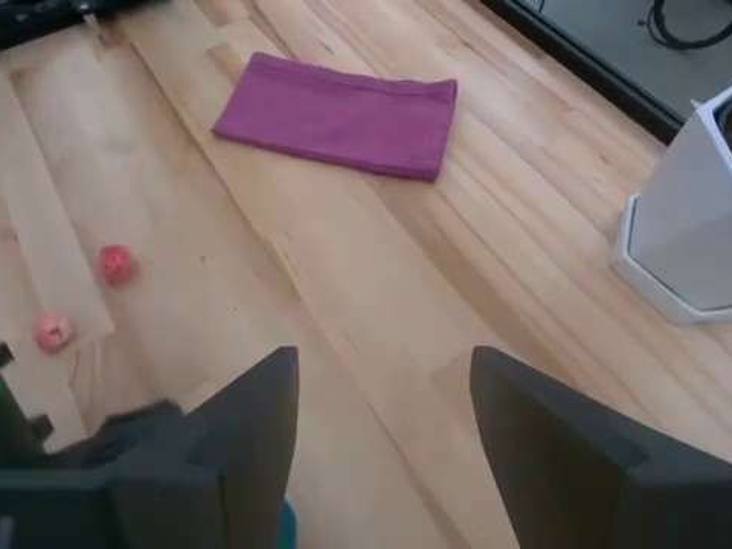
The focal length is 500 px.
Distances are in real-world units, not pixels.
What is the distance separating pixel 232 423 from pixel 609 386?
0.374 m

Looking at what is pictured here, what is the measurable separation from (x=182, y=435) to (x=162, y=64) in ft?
1.900

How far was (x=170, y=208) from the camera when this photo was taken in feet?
1.463

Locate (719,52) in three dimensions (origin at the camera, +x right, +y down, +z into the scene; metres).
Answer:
(1.275, -0.803, 1.828)

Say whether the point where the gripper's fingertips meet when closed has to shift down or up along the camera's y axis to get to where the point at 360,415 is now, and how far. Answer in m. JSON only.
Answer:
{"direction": "down", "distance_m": 0.084}

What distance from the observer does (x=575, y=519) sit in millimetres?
69

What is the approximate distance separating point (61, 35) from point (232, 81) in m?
0.229

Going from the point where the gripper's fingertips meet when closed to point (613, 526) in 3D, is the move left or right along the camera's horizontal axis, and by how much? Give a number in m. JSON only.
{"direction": "right", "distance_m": 0.025}

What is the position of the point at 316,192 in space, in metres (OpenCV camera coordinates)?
(-0.047, -0.076, 0.458)

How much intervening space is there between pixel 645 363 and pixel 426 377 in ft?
0.560

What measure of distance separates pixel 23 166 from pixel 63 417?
26.5cm

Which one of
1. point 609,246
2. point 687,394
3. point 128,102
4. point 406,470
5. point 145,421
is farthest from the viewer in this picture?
point 128,102

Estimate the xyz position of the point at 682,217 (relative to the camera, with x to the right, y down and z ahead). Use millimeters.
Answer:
(215, -39, 342)

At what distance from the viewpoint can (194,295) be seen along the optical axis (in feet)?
1.323

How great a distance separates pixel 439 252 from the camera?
430mm

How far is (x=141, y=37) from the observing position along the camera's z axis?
565 millimetres

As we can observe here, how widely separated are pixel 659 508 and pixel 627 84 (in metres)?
0.565

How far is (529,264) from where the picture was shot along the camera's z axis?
0.427m

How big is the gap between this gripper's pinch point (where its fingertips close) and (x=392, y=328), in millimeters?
286

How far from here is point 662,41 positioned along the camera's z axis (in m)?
1.854

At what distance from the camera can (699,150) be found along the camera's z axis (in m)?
0.320

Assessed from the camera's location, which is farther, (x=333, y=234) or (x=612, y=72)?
(x=612, y=72)

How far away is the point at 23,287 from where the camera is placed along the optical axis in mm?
402

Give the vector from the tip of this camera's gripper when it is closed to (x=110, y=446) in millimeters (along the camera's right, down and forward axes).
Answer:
(-108, 49, 81)

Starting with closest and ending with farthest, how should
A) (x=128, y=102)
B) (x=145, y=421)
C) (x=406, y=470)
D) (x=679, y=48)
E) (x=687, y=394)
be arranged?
1. (x=145, y=421)
2. (x=406, y=470)
3. (x=687, y=394)
4. (x=128, y=102)
5. (x=679, y=48)

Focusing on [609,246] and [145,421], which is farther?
[609,246]

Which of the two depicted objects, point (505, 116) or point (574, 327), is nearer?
point (574, 327)
